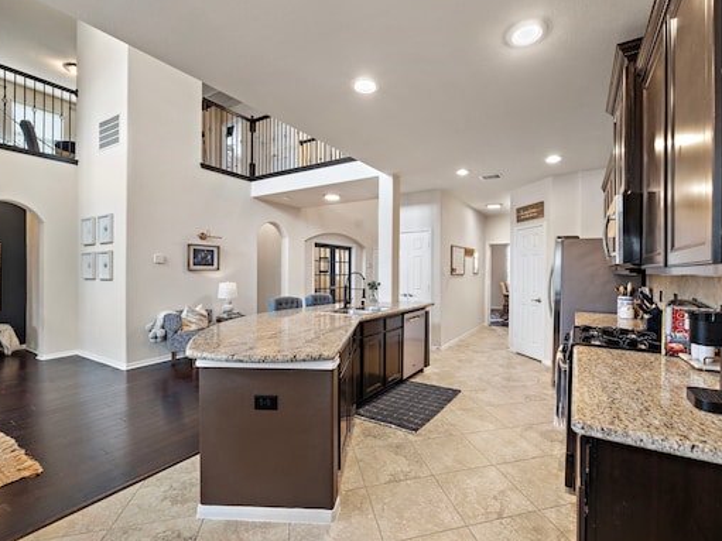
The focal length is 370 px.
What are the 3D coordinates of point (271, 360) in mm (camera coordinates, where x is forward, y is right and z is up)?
(1853, -432, -446)

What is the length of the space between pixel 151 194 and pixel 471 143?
4.31 meters

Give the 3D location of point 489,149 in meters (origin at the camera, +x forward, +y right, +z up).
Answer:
(3.72, 1.35, 1.27)

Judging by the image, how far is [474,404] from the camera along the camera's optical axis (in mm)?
3527

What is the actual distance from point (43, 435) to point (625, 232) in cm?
419

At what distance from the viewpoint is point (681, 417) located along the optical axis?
39.4 inches

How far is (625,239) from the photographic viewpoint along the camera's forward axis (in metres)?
1.50

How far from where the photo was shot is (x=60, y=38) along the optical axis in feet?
20.9

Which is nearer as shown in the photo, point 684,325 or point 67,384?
point 684,325

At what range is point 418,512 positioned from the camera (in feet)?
6.57

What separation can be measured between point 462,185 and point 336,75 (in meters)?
3.61

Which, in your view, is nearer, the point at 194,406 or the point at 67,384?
the point at 194,406

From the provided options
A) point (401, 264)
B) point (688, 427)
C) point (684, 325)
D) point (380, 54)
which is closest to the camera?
point (688, 427)

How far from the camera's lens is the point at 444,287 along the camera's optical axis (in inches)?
235

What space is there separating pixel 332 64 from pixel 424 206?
4.01 metres

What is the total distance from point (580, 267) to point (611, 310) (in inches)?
20.7

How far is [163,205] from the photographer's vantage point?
5.37 metres

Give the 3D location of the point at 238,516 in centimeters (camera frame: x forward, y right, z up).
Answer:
(201, -64, -130)

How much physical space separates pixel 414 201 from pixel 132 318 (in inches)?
174

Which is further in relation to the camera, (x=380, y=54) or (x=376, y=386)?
(x=376, y=386)

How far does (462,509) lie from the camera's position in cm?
201

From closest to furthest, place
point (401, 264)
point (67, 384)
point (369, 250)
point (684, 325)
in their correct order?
point (684, 325), point (67, 384), point (401, 264), point (369, 250)

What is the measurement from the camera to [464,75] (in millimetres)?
2274
